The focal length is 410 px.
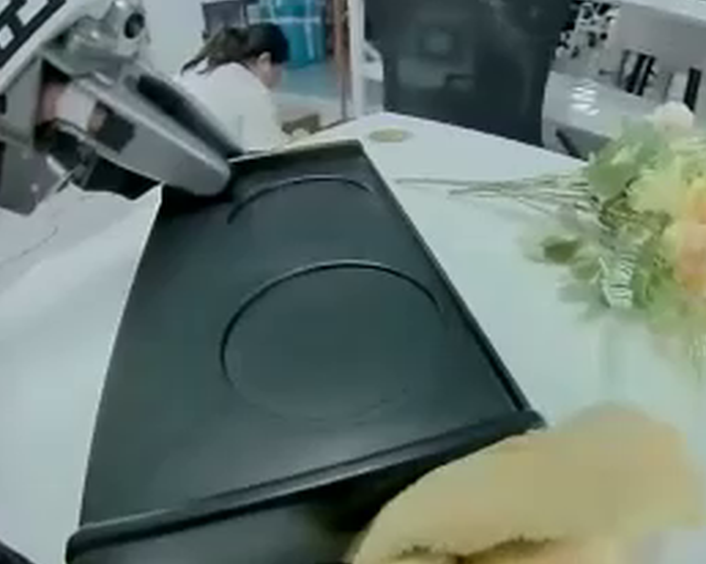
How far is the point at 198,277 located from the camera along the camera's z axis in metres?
0.181

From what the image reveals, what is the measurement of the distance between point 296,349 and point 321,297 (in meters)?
0.028

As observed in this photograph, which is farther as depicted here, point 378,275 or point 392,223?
point 392,223

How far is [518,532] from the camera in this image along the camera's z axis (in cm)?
7.0

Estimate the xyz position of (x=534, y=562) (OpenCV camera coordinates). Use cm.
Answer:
(3.7, 5.9, 6.8)

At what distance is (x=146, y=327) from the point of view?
6.15 inches

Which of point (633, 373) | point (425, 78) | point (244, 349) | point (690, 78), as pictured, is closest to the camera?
point (244, 349)

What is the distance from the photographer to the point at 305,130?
9.684 feet

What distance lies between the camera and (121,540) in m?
0.100

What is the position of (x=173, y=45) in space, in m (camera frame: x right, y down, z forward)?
(-1.741, -2.272, 3.753)

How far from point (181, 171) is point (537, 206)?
0.303m

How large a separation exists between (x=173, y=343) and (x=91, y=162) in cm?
19.9

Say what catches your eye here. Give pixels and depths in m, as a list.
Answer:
- yellow cloth (491, 557): 0.073 m
- flowers (660, 223): 0.236 m

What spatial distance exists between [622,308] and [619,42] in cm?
304.3

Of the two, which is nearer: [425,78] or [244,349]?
[244,349]

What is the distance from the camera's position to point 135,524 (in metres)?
0.103

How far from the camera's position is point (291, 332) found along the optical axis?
14.4cm

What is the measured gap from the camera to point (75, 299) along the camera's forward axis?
1.069 feet
